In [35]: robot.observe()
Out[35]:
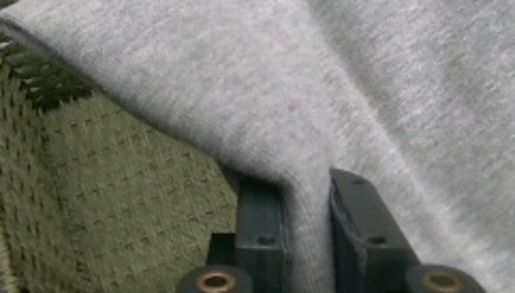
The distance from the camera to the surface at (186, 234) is 32.0cm.
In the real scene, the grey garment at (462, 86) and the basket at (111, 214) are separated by 27.0cm, point to point.
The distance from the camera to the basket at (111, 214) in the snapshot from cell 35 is 32.7cm.
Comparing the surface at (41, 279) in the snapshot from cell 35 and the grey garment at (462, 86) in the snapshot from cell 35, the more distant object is the surface at (41, 279) in the snapshot from cell 35.
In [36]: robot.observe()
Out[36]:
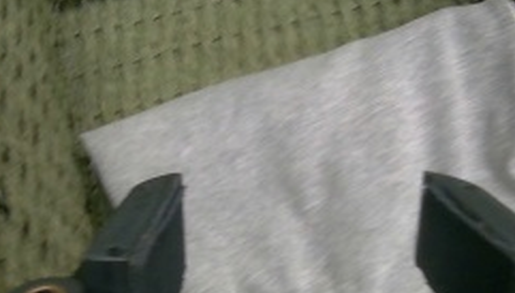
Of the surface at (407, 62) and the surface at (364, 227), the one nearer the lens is the surface at (364, 227).
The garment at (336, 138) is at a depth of 22.8cm.
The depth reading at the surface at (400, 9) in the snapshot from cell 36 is 29.8cm.
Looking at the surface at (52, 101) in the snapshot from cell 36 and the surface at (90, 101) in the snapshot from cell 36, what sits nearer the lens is the surface at (52, 101) in the snapshot from cell 36.
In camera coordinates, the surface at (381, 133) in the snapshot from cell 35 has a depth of 10.3cm.
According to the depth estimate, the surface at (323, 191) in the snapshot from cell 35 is 8.3cm from the camera.
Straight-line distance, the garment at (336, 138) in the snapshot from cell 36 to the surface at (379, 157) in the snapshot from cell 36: 2.3cm.
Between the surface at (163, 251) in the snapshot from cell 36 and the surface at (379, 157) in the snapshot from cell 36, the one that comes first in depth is the surface at (163, 251) in the snapshot from cell 36.
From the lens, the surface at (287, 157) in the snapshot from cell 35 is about 8.2cm away.
